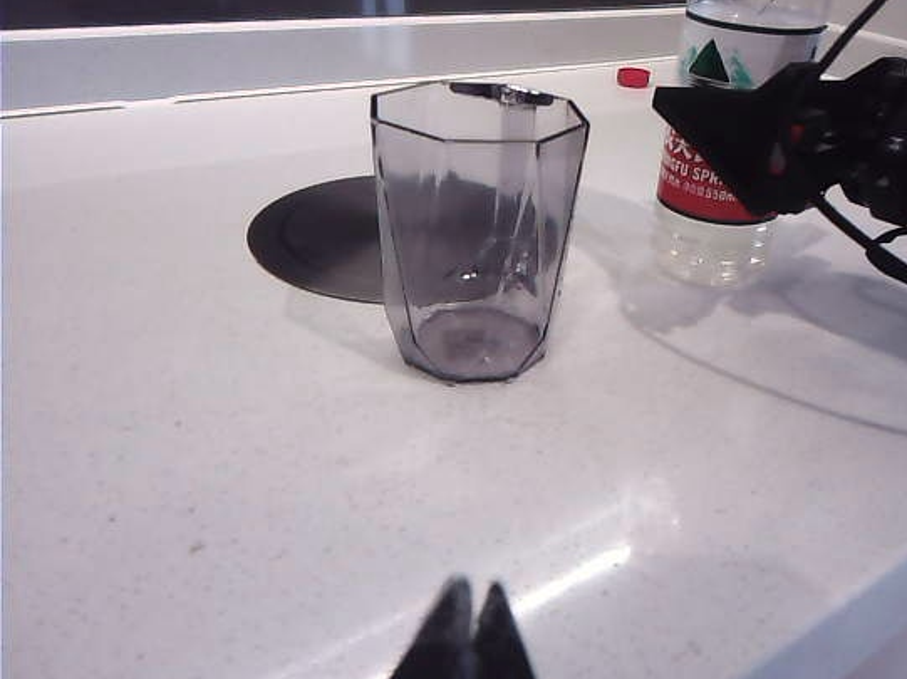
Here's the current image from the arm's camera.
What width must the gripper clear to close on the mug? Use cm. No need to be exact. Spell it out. Seven centimetres
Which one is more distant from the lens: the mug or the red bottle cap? The red bottle cap
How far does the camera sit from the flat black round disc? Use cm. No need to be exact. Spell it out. Forty-one centimetres
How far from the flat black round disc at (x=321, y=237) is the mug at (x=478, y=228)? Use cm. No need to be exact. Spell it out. Seventeen centimetres
